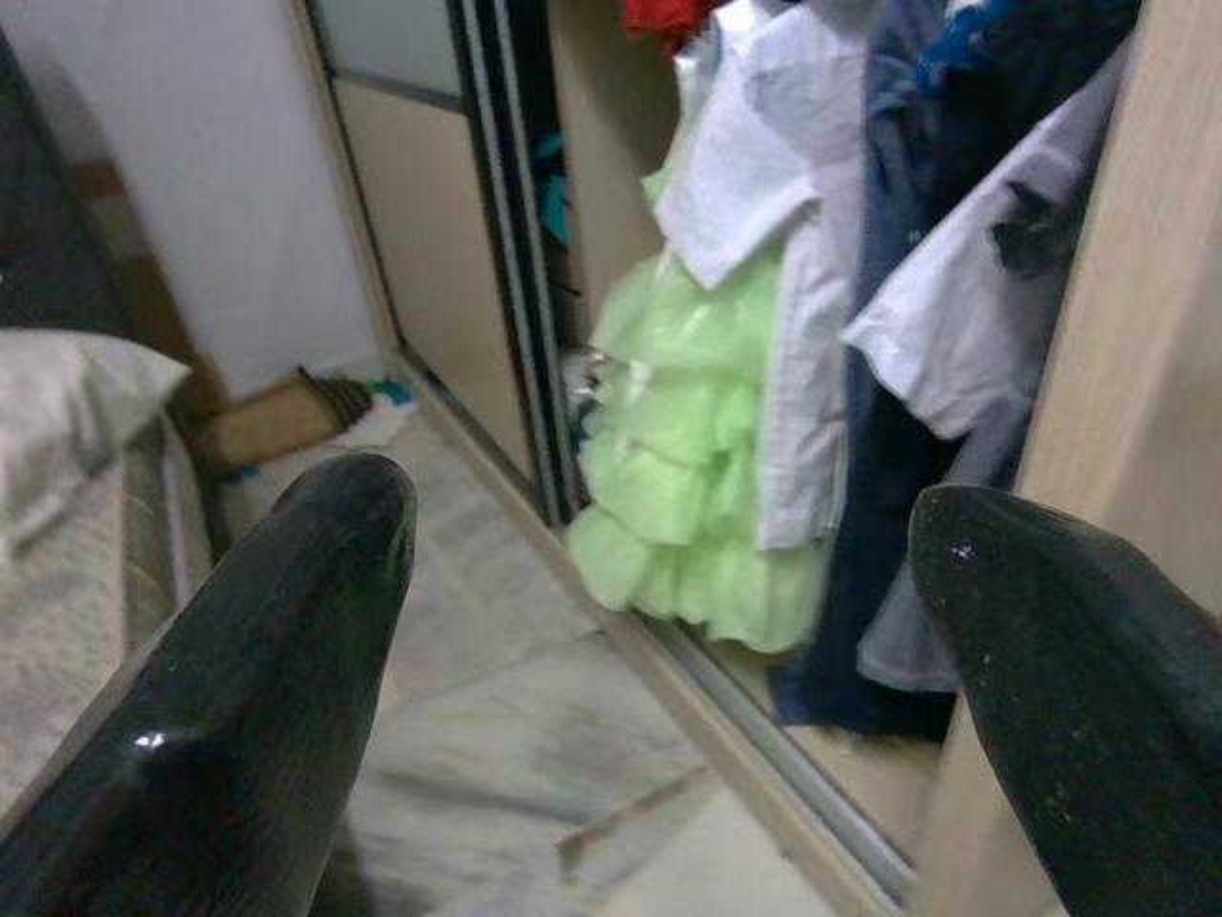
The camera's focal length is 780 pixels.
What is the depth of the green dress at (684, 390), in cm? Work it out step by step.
Physical size ≈ 39.1 cm
Endpoints: (673, 252), (705, 631)
Size in pixels = √((705 - 673)² + (631 - 252)²) = 380 px
Distance from the camera = focal length · physical size / size in pixels = 780 · 39.1 / 380 = 80.3 cm
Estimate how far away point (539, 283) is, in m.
1.029
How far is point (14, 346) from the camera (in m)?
0.877
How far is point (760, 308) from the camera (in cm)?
70.0
